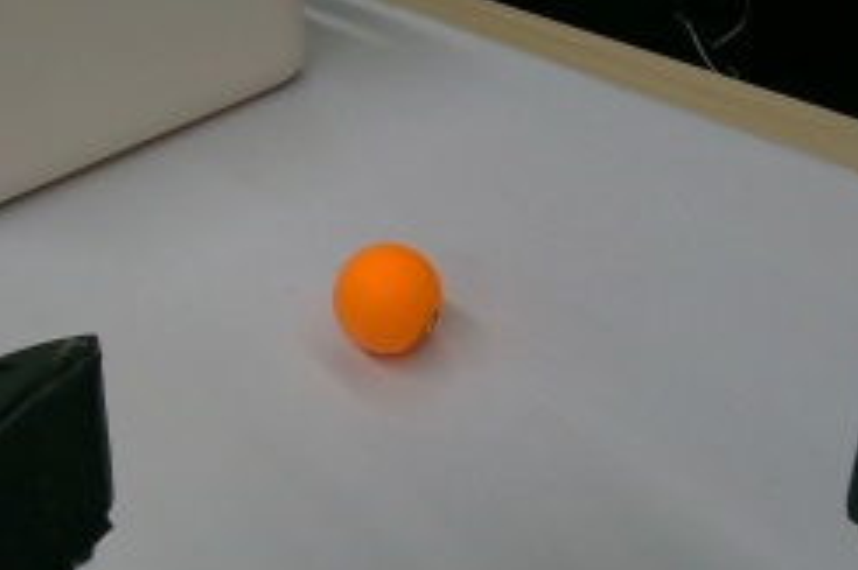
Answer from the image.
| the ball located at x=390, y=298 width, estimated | 38 mm |
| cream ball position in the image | not visible |
